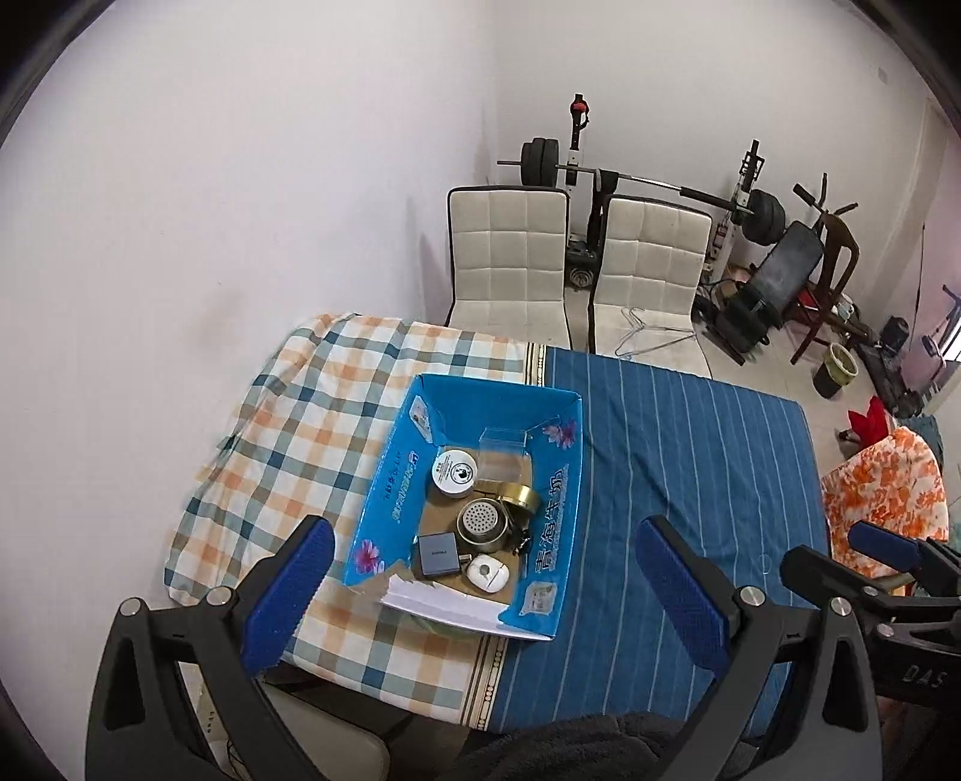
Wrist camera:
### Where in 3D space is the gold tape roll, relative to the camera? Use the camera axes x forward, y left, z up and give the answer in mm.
(507, -52, -126)

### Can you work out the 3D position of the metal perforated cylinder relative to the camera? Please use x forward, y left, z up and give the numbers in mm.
(486, 1, -160)

